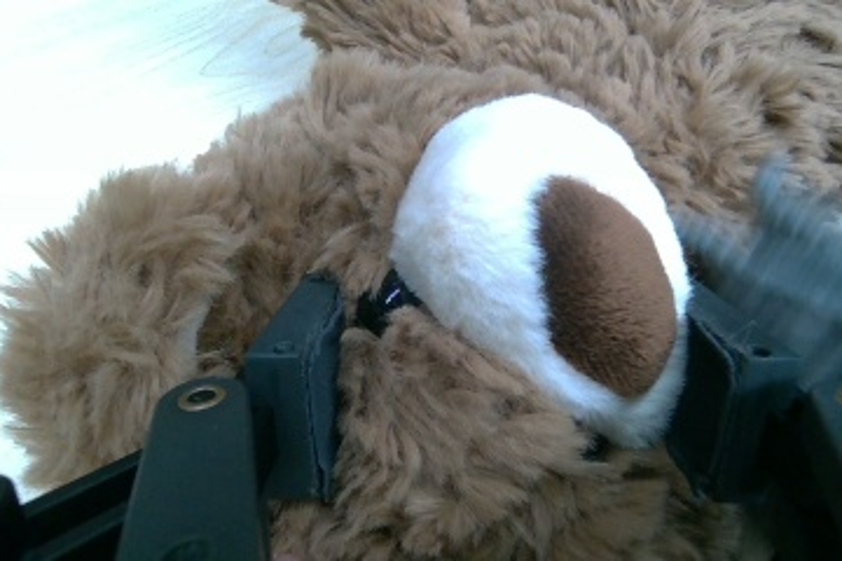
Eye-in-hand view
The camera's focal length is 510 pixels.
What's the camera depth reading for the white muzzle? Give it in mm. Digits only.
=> 83
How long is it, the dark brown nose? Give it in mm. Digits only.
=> 34
